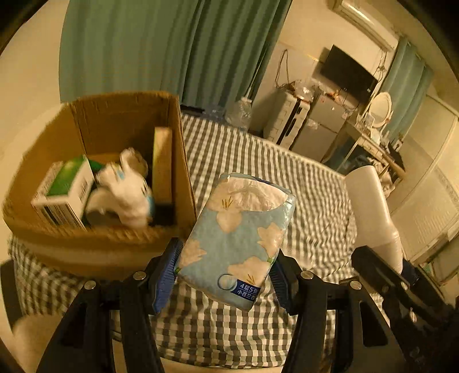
> From the camera's view, does putting your hand on the left side of the blue floral tissue pack near (238, 232) and pushing move the blue floral tissue pack near (238, 232) toward the flat yellow-green pack near (162, 163)?
no
> If someone looked at this image through the back of the sheet, on which side of the flat yellow-green pack near (162, 163) would they see the blue floral tissue pack near (238, 232), left or right?
left
> Using top-left origin pixel coordinates, which of the flat yellow-green pack near (162, 163) or the blue floral tissue pack near (238, 232) has the maximum vertical coordinate?
the blue floral tissue pack
> Switching sharp focus from the flat yellow-green pack near (162, 163) to the blue floral tissue pack near (238, 232), should the focus distance move farther or nearer?
nearer
